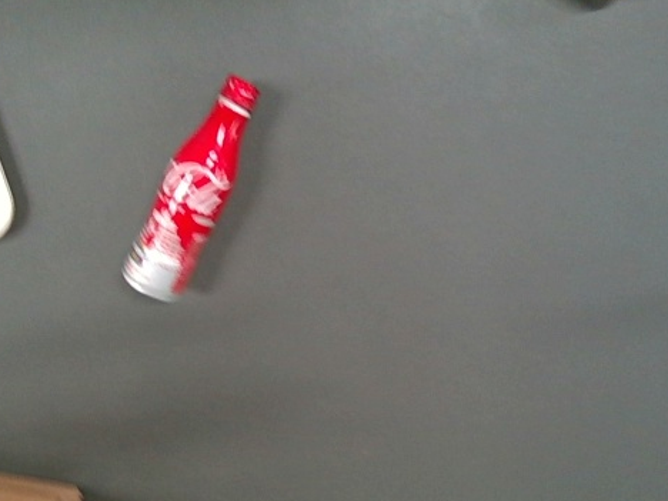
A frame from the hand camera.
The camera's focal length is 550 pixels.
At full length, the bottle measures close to 18 cm.
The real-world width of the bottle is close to 5 cm.
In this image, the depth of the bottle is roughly 41 cm.
